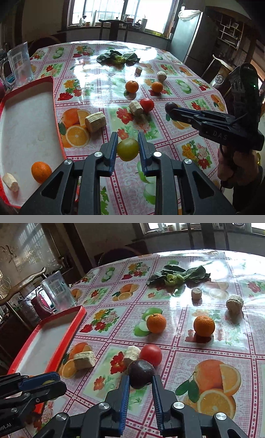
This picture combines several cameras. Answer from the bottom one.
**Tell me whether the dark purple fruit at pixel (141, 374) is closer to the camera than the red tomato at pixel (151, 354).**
Yes

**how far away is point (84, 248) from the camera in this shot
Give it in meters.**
1.59 meters

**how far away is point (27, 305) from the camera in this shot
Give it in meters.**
0.70 meters

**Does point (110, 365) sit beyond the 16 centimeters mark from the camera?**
Yes

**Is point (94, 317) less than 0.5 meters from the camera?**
Yes

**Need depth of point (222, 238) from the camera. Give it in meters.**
0.94 meters

